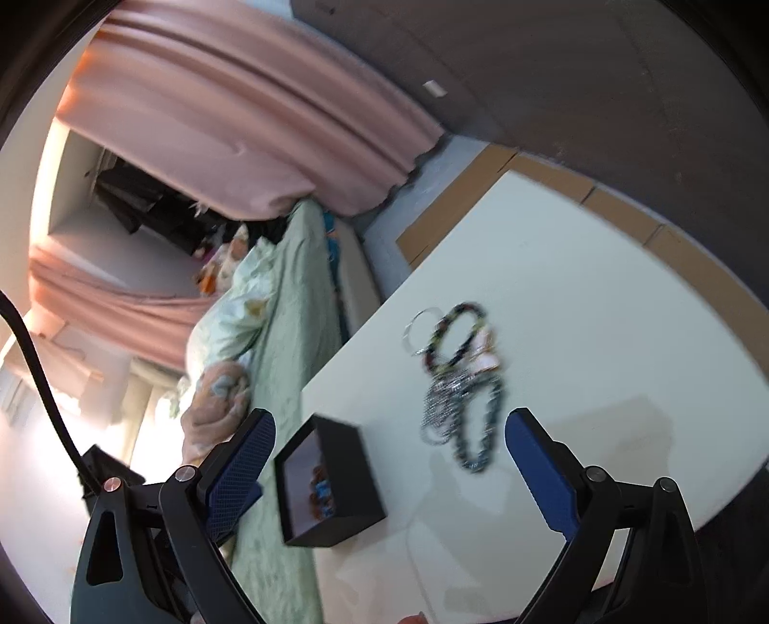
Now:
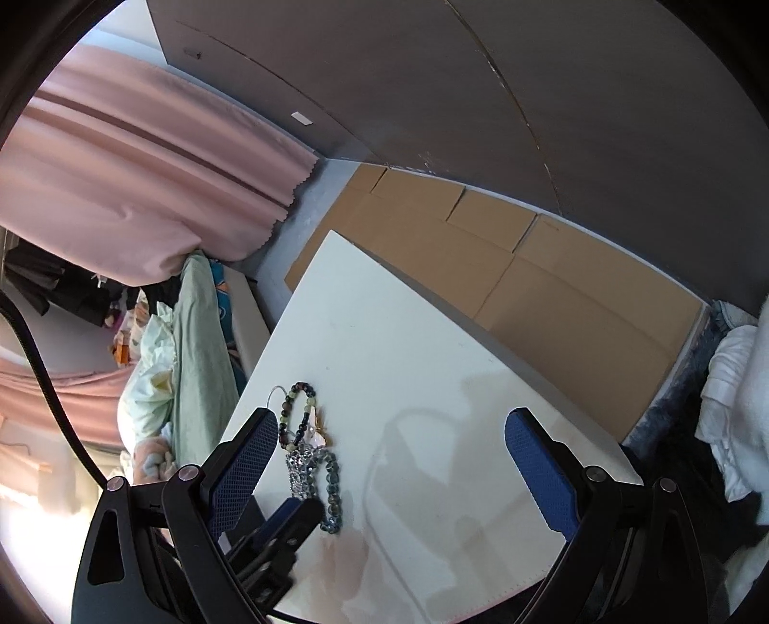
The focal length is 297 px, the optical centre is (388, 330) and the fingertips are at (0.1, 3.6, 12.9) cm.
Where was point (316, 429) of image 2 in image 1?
[484, 351]
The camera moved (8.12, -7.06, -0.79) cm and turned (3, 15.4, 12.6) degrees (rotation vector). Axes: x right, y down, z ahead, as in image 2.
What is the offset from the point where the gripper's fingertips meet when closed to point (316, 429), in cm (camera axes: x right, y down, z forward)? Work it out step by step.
In image 1: (484, 351)
Lens distortion: too large to triangulate
Depth ≈ 25.1 cm
Right of the camera ≈ -6.5 cm
Down from the camera ≈ 8.9 cm
From the fingertips = (right, down, depth) - fingertips = (-6.5, 8.9, 25.1) - (0.1, 3.6, 12.9) = (-6.6, 5.3, 12.2) cm
Between the fingers? no
